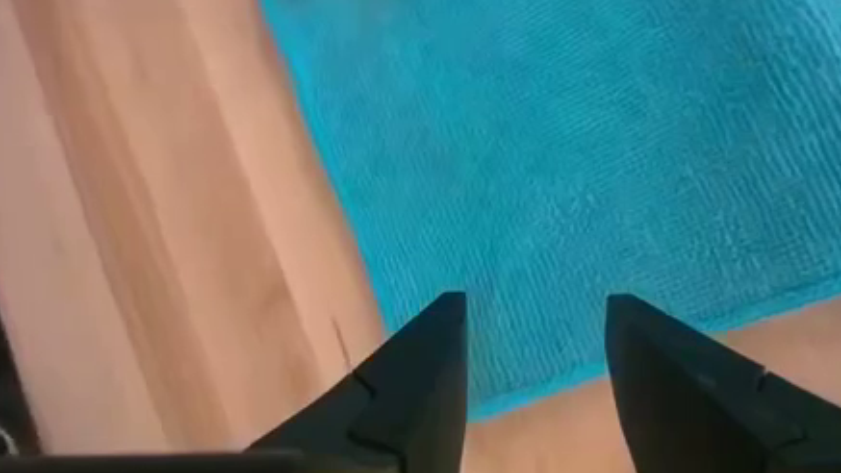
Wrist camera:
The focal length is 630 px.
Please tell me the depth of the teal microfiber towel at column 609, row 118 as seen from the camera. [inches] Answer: From where the picture was taken, the teal microfiber towel at column 609, row 118 is about 6.4 inches away.
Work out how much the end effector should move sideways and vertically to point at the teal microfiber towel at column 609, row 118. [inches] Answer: The lateral and vertical move bringing the gripper in line with the teal microfiber towel at column 609, row 118 is 0.8 inches right and 0.8 inches up.
